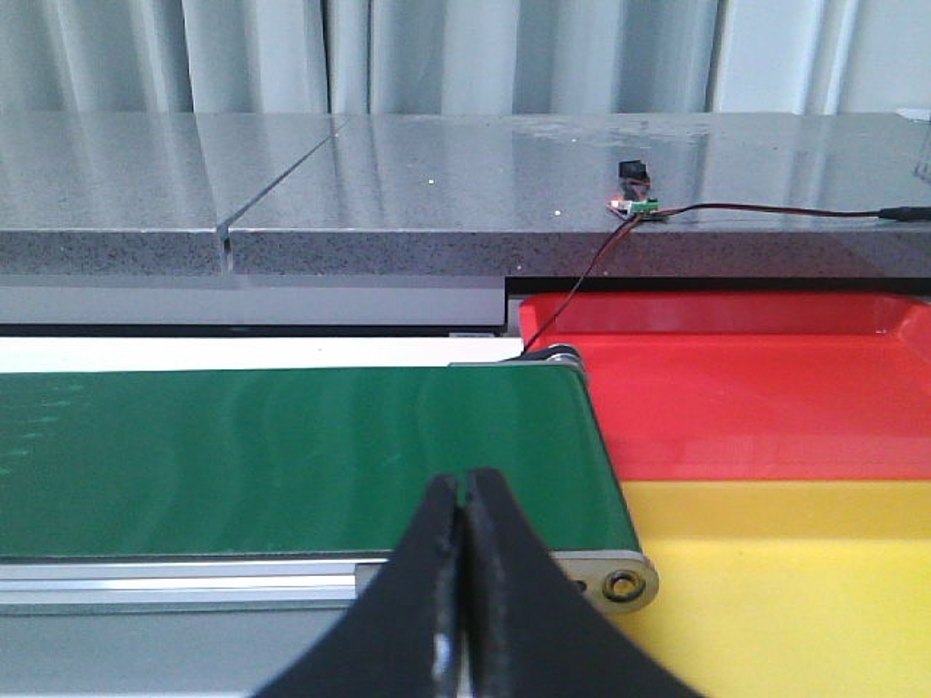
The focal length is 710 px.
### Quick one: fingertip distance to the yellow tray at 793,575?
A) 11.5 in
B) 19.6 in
A

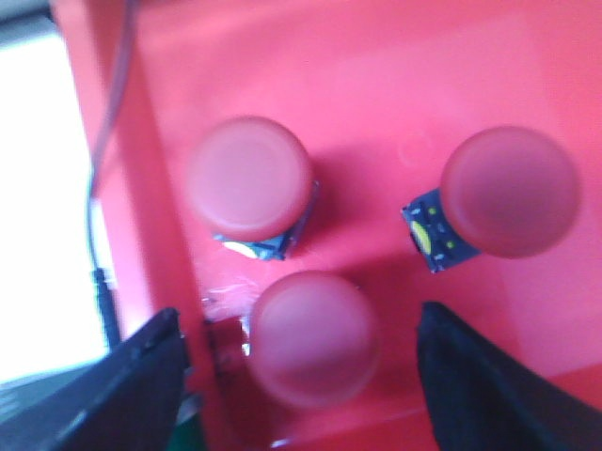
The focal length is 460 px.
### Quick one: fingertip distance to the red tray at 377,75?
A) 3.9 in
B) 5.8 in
B

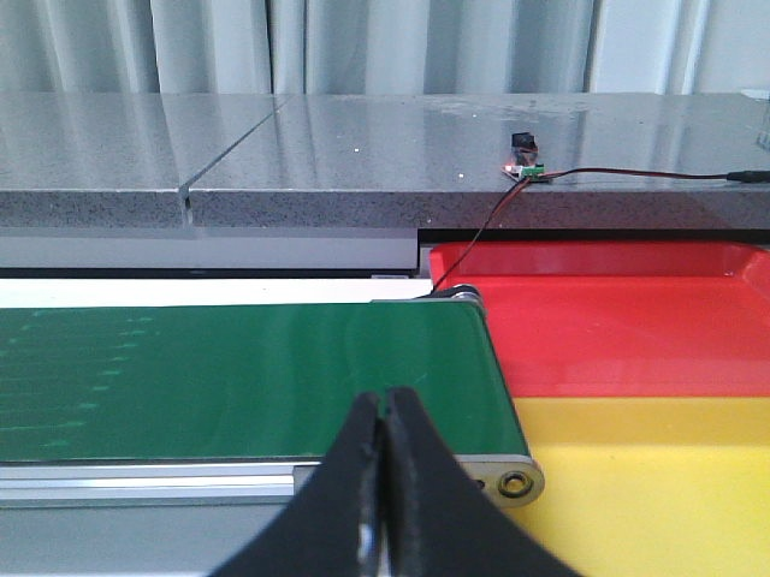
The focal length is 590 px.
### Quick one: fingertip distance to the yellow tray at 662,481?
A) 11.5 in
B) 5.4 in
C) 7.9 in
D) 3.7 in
A

